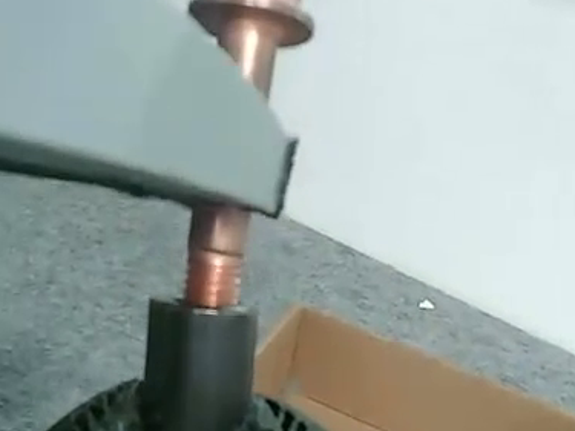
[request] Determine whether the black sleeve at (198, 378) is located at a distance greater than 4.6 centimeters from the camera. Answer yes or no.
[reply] Yes.
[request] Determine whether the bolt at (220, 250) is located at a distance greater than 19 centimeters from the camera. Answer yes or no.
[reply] No.
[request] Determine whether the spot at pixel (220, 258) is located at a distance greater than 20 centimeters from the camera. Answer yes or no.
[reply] No.
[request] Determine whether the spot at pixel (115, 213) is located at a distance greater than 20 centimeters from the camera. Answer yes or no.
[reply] Yes.
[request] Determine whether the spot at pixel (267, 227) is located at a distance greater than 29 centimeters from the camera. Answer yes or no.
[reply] Yes.
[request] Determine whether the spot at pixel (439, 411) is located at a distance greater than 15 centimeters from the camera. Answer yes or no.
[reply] Yes.
